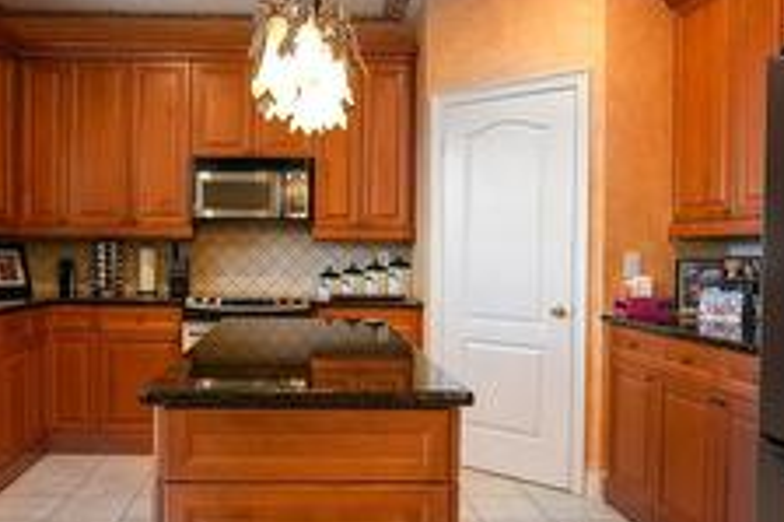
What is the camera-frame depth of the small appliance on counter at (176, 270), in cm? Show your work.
Edges: (178, 241), (178, 300)
Actual span across the view ~ 39.5 cm
Apparent span = 300 - 241 = 59 px
Focal length ~ 760 px
Distance = focal length * actual span / apparent span = 760 * 39.5 / 59 = 508.8 cm
